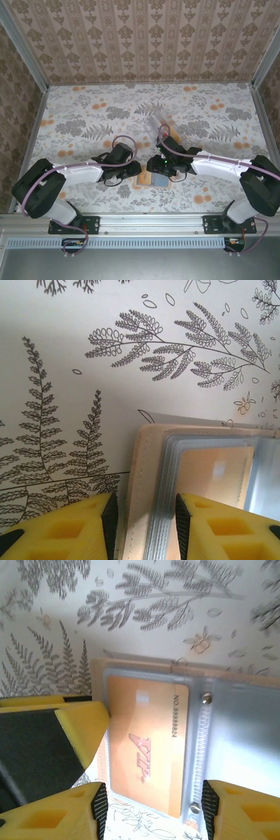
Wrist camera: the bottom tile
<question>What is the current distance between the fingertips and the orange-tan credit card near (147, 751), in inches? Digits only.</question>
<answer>2.1</answer>
